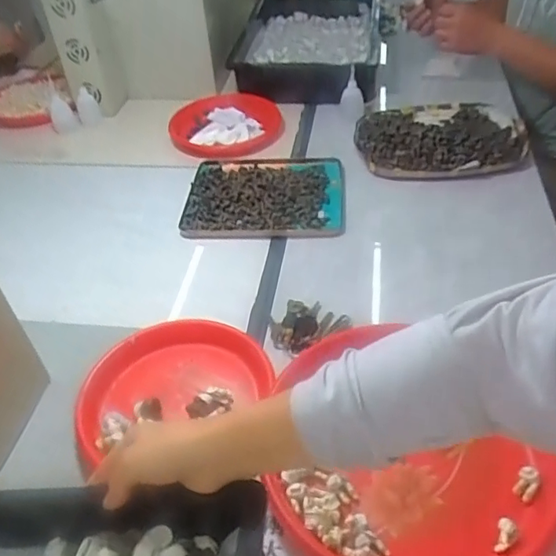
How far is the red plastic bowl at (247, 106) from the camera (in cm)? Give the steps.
Opposite edges: (168, 132), (284, 120)
Real span: about 23.2 cm
Span in the image = sqrt((284 - 168)^2 + (132 - 120)^2) = 117 px
Focal length: about 550 px
Depth = focal length * real span / span in the image = 550 * 23.2 / 117 = 109.1 cm
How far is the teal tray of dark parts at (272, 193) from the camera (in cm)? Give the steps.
Opposite edges: (186, 200), (345, 197)
Real span: about 27.1 cm
Span in the image = sqrt((345 - 186)^2 + (200 - 197)^2) = 159 px
Depth = focal length * real span / span in the image = 550 * 27.1 / 159 = 93.7 cm
